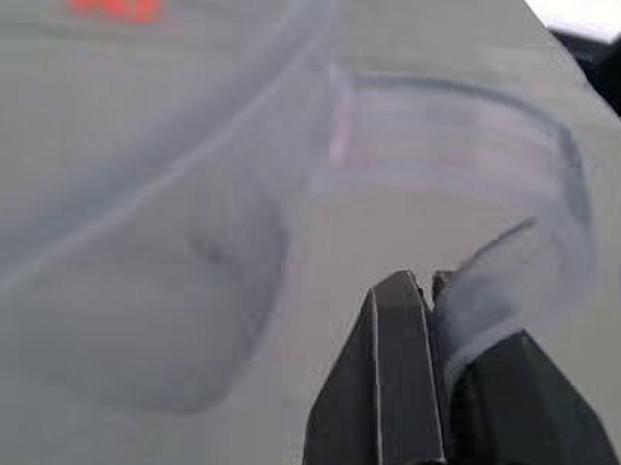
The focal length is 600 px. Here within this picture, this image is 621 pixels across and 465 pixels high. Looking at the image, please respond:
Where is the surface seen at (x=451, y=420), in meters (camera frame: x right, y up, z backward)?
(0.016, -0.021, -0.066)

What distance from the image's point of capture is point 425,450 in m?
0.059

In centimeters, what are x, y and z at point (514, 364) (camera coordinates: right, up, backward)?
(2.3, -1.5, -6.6)

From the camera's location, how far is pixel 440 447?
0.060m

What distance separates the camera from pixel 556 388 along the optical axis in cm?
6.4

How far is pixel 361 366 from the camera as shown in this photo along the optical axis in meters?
0.069

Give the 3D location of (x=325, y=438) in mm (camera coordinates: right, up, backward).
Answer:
(2, -22, -64)

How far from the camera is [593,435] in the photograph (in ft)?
0.200

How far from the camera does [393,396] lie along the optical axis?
0.210ft

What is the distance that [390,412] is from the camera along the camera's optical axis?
62 millimetres

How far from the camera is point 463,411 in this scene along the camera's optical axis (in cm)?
6.5

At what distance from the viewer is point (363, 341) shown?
0.072 metres
